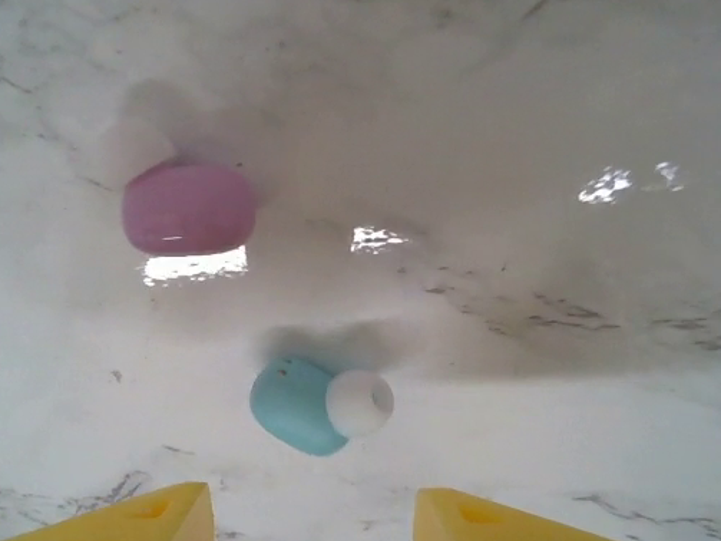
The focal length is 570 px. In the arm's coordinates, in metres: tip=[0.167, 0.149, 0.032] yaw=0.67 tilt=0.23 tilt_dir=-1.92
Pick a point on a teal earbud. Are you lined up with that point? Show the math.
Teal earbud: pixel (298, 408)
Going straight down, the gripper lands at: (331, 434)
Gap right in the picture: about -0.006 m
Gap up in the picture: about 0.005 m
Picture right, in the arm's axes = (cos(yaw), sin(yaw)) = (cos(0.67), sin(0.67)) = (0.784, 0.621)
Picture up, in the arm's axes = (-sin(yaw), cos(yaw)) = (-0.621, 0.784)
Move = gap right * picture right + gap up * picture up = -0.006 * (0.784, 0.621) + 0.005 * (-0.621, 0.784) = (-0.008, 0.000) m
New position = tip + move = (0.167, 0.149) + (-0.008, 0.000) = (0.159, 0.149) m
Length of the move = sqrt((-0.008)^2 + 0.000^2) = 0.008 m
Lined up (within 0.02 m)? 0.008 < 0.02, so yes
